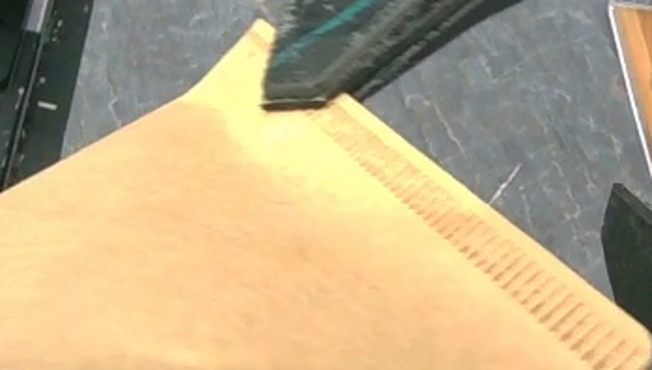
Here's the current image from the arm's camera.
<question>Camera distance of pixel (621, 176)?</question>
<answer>25.2 in</answer>
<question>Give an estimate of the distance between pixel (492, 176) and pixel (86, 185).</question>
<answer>20.2 in</answer>
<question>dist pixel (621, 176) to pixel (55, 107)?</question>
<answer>17.1 in</answer>
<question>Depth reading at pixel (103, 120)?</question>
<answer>22.1 in</answer>
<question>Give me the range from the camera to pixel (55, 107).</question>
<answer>22.1 in</answer>
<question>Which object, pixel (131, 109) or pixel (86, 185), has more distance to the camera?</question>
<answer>pixel (131, 109)</answer>
